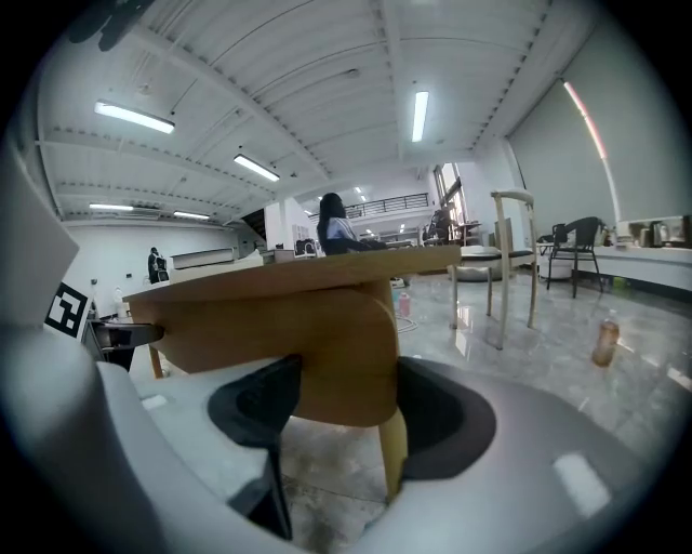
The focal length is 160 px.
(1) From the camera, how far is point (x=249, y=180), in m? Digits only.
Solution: 3.53
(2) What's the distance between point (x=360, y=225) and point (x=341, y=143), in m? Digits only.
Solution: 3.33
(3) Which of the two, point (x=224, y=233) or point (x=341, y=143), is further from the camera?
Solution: point (x=224, y=233)
